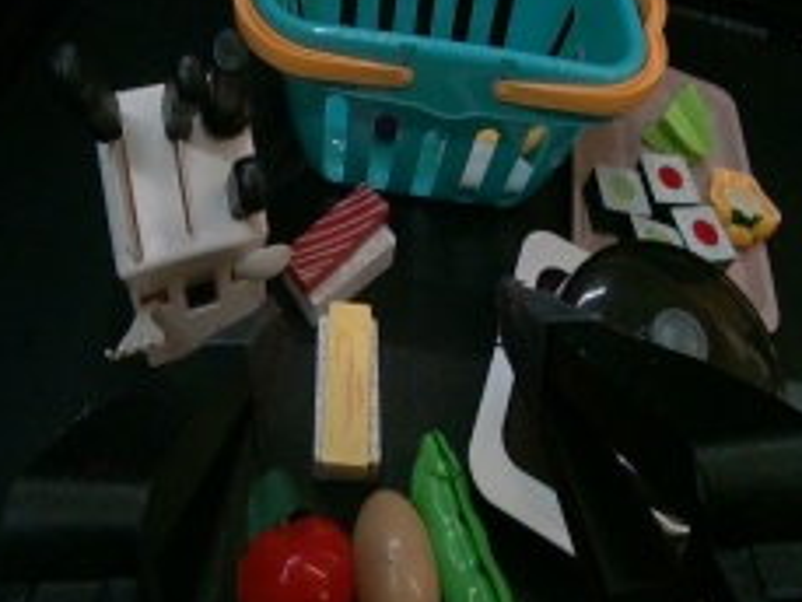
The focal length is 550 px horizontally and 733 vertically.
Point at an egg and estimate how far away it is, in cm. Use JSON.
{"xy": [401, 575], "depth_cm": 25.2}
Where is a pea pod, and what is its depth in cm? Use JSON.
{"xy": [464, 547], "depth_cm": 27.0}
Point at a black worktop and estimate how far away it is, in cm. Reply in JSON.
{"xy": [54, 302], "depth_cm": 35.9}
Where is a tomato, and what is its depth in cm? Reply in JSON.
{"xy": [299, 589], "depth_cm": 23.8}
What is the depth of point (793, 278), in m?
0.434
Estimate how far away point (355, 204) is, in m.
0.395
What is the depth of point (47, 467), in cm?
7.7
